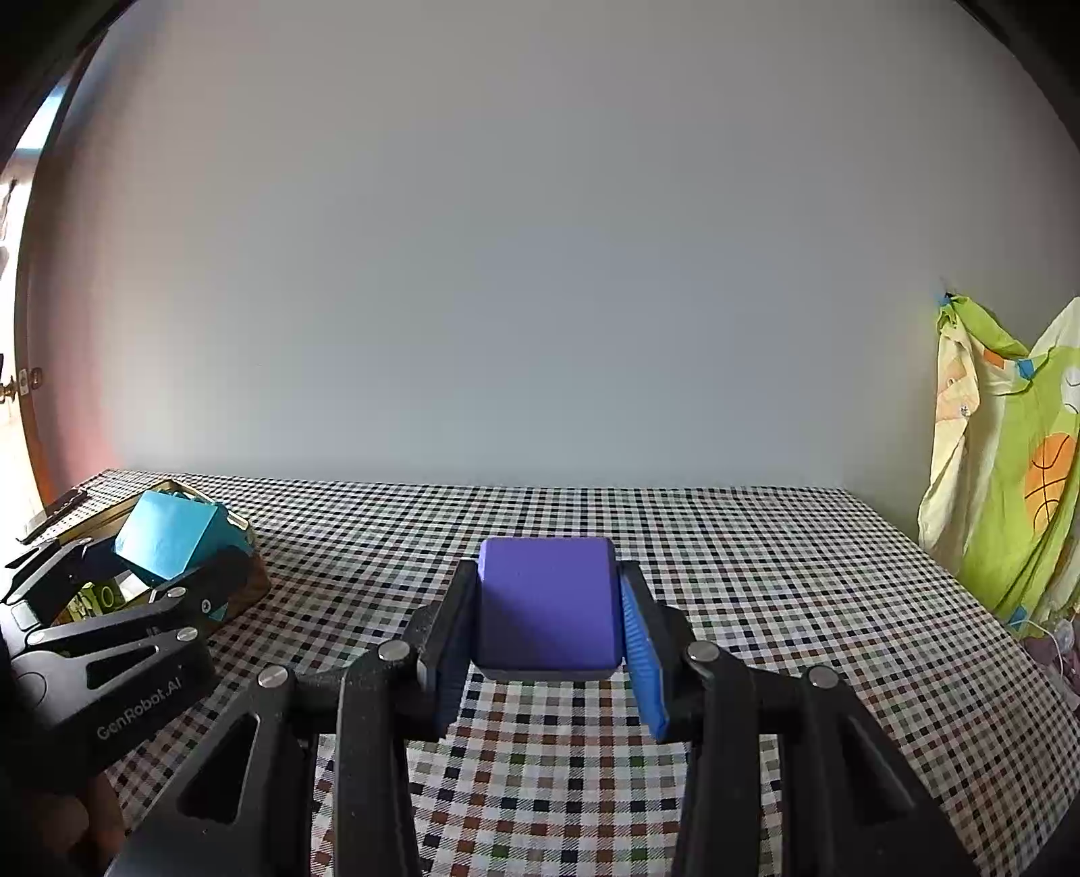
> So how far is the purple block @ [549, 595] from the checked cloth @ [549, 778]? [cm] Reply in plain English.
Going straight from the purple block @ [549, 595] to the checked cloth @ [549, 778] covers 10.0 centimeters.
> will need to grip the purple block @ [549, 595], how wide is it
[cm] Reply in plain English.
The estimated width of the purple block @ [549, 595] is 3.5 centimeters.
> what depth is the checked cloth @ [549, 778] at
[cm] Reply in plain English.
The camera sees the checked cloth @ [549, 778] at a depth of 13.3 centimeters.
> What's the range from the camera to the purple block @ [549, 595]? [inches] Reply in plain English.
The depth of the purple block @ [549, 595] is 4.0 inches.
